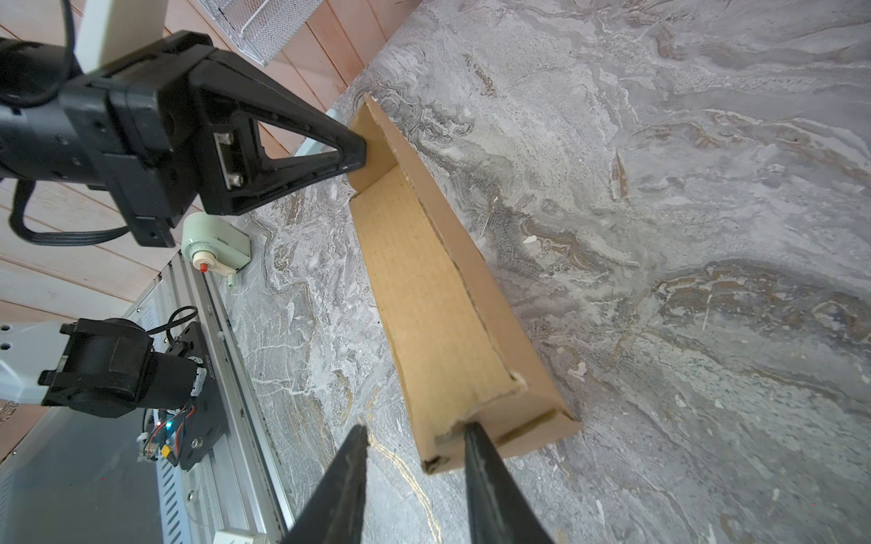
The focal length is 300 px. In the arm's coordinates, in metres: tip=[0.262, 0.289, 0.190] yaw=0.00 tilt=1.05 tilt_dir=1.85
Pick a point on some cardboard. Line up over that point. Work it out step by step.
Cardboard: pixel (406, 246)
Going straight down, the gripper lands at: (425, 442)
Gap right in the image ≈ -0.014 m
Gap up in the image ≈ 0.080 m
Image right, in the arm's axes = (cos(yaw), sin(yaw)) = (cos(0.00), sin(0.00)) = (1.000, 0.000)
Image up, in the arm's axes = (-sin(yaw), cos(yaw)) = (0.000, 1.000)
Move = gap right * image right + gap up * image up = -0.014 * (1.000, 0.000) + 0.080 * (0.000, 1.000) = (-0.014, 0.080) m
Goal = tip + move = (0.262, 0.289) + (-0.014, 0.080) = (0.248, 0.369) m
Length of the move = sqrt((-0.014)^2 + 0.080^2) = 0.081 m
Lined up before moving (within 0.02 m)? 0.081 >= 0.02, so no
